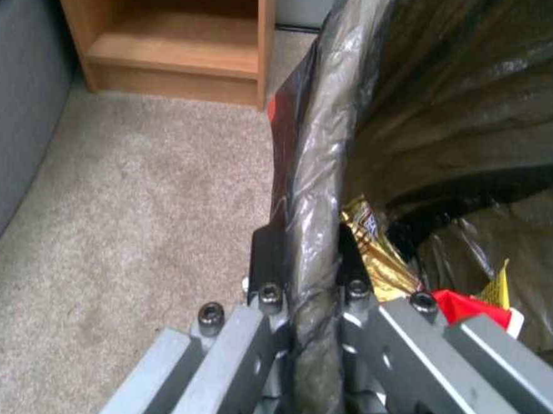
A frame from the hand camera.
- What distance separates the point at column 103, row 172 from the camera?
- roughly 54.7 cm
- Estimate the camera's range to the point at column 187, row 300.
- roughly 43.5 cm
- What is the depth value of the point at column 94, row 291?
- roughly 43.0 cm
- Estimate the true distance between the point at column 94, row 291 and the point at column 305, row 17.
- roughly 72.5 cm
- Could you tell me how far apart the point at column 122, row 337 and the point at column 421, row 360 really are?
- roughly 42.0 cm
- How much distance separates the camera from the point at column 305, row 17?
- roughly 84.4 cm
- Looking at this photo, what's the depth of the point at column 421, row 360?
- roughly 7.4 cm
